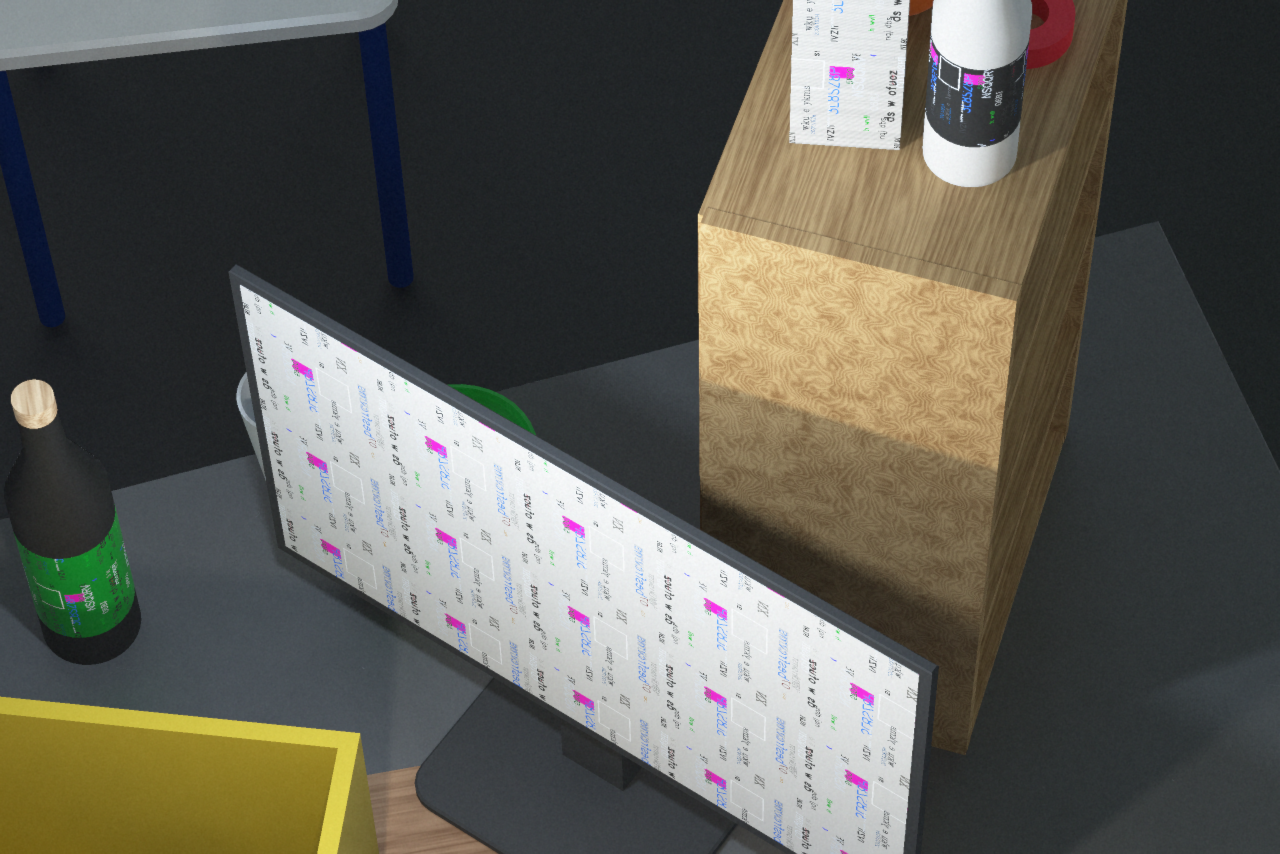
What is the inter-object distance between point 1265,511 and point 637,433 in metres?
0.494

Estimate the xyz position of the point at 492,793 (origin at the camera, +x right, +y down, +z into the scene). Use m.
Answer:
(-0.109, 0.270, 2.749)

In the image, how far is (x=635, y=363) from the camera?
2.980m

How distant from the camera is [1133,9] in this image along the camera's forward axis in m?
4.266

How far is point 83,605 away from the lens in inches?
108.68

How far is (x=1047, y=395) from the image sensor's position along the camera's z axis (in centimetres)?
277.1

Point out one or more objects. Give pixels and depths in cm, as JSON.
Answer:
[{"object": "bottle", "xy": [69, 537], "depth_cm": 268.6}]

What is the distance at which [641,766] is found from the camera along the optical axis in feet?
8.769

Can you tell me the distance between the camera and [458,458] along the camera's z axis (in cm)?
249.3

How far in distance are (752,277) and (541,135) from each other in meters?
1.829

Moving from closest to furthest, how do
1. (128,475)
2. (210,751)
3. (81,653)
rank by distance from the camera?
(210,751) < (81,653) < (128,475)

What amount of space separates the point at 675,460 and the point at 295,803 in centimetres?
48.1

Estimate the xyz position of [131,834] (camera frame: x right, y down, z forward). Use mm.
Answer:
(-365, 293, 2677)

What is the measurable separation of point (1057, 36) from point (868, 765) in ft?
1.614

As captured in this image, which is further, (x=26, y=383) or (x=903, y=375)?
(x=26, y=383)

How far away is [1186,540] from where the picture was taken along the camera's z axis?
287.7 cm

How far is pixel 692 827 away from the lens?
2.730 m

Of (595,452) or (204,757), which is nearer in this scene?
(204,757)
